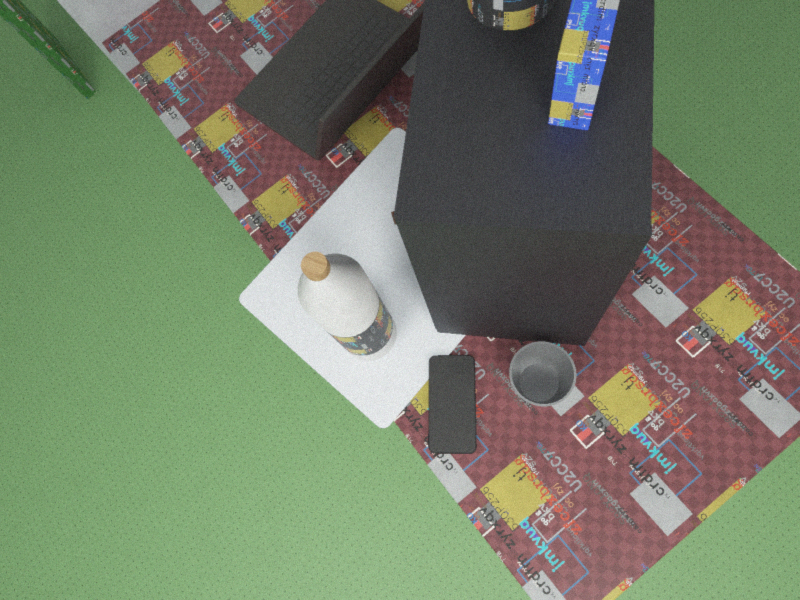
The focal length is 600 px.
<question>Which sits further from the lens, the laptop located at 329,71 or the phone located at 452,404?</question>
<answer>the laptop</answer>
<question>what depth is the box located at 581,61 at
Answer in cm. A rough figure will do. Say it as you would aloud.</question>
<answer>forty-seven centimetres</answer>
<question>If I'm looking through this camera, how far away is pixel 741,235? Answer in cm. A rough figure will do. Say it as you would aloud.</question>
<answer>ninety-two centimetres</answer>
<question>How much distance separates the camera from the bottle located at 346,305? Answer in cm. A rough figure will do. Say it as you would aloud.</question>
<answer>seventy-one centimetres</answer>
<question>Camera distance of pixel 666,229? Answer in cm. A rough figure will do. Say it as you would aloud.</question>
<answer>ninety-four centimetres</answer>
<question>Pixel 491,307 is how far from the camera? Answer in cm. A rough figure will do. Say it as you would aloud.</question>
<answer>seventy-seven centimetres</answer>
